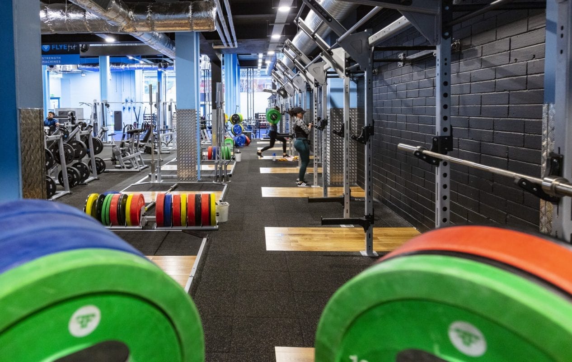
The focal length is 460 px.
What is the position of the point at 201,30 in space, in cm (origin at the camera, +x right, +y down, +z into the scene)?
(-138, -247, 752)

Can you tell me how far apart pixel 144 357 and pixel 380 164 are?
6072 millimetres

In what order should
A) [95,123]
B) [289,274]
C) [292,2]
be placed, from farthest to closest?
1. [95,123]
2. [292,2]
3. [289,274]

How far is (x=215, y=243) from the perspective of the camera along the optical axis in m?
4.72

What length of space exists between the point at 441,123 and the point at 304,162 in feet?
17.6

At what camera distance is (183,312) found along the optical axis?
95cm

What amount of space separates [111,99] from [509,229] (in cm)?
2137

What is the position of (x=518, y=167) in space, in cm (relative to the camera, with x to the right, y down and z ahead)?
(159, -9, 313)

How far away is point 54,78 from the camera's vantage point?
27719mm

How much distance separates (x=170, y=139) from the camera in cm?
1689

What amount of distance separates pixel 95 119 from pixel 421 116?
1234 centimetres

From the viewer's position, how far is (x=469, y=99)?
3836mm

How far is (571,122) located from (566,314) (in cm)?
129

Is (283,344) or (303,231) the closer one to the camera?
(283,344)

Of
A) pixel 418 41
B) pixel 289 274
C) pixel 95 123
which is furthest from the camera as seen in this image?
pixel 95 123

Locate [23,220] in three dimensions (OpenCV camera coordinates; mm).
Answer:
(-530, 80, 926)

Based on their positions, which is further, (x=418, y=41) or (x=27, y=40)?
(x=418, y=41)

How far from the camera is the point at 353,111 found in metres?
7.78

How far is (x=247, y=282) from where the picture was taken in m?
3.63

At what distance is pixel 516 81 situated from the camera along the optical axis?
3123 mm

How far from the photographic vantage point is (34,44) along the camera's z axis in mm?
2980

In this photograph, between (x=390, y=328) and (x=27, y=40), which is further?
(x=27, y=40)

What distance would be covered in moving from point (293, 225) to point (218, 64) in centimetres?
1073
